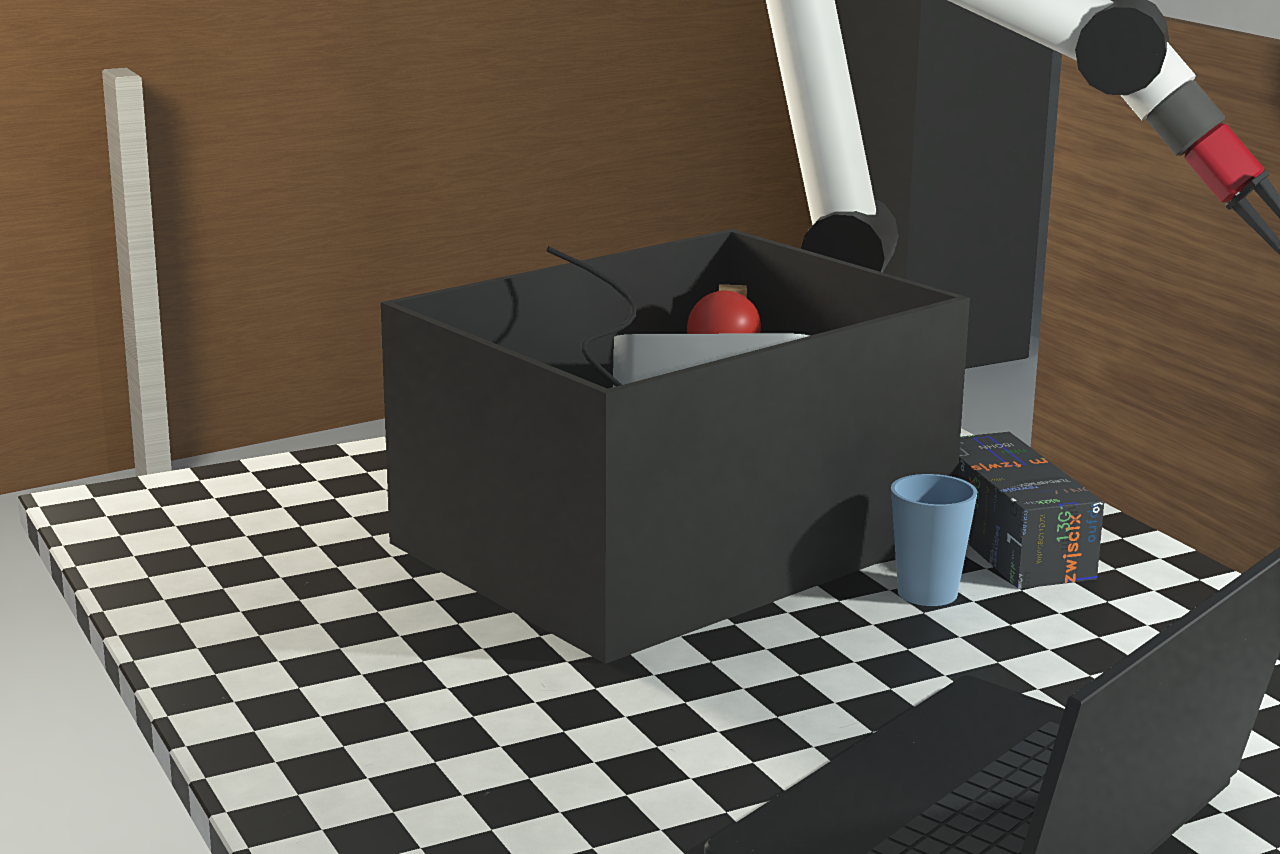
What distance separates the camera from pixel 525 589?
1605 millimetres

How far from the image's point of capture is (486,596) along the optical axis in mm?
1652

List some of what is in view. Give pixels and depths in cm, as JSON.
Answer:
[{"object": "cup", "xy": [931, 535], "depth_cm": 161.5}]

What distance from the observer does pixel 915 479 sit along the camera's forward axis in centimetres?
166.4

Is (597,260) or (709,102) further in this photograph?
(709,102)

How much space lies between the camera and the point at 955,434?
1747 mm

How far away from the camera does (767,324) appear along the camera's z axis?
1.903 m

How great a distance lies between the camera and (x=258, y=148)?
4.160 m

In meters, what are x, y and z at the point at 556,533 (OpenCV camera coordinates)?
(-0.065, 0.083, 1.554)

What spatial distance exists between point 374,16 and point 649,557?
2.901 metres

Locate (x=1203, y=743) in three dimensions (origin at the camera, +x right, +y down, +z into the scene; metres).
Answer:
(0.360, 0.202, 1.279)

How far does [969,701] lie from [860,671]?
10.1 cm

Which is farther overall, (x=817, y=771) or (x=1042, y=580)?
(x=1042, y=580)

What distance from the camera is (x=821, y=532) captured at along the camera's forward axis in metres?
1.665

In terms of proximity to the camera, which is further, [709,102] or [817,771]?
[709,102]

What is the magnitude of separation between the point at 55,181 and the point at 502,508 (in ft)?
8.586

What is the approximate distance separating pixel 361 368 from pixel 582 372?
267.1 cm

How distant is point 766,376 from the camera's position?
5.156ft
